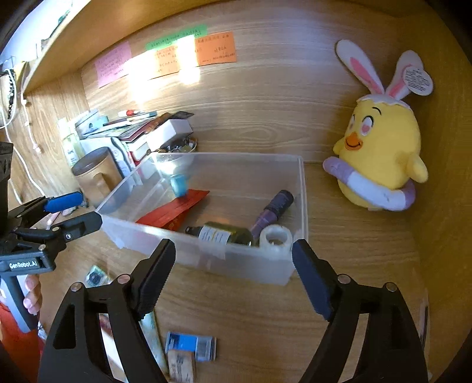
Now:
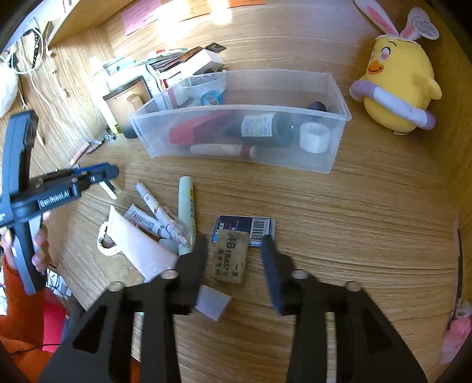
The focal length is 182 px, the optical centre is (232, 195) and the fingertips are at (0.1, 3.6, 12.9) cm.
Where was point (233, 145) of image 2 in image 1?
[192, 255]
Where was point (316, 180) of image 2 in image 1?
[271, 292]
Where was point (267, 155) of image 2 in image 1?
[224, 266]
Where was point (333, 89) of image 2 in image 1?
[300, 180]
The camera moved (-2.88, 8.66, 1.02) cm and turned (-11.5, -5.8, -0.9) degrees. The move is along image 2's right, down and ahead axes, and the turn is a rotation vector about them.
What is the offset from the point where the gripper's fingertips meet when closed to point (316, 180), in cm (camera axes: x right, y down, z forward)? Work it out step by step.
In image 1: (271, 292)
Lens distortion: too large to triangulate
Depth: about 17.7 cm
Right of the camera: about 8.8 cm
Down from the camera: about -1.5 cm
Offset = (right, down, depth) - fingertips = (8.8, -1.5, 17.7) - (0.1, 3.6, 12.9) = (8.7, -5.1, 4.8) cm
If I closed now, would that point be between the fingertips? no
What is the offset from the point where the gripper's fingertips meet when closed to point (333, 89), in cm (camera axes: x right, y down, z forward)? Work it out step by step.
In image 1: (300, 180)
Lens distortion: too large to triangulate
Depth: about 17.3 cm
Right of the camera: about 12.5 cm
Down from the camera: about -13.1 cm
Offset = (right, down, depth) - fingertips = (12.5, -13.1, 17.3) - (0.1, 3.6, 12.9) = (12.4, -16.7, 4.4) cm
If I closed now, would that point be between the fingertips? no
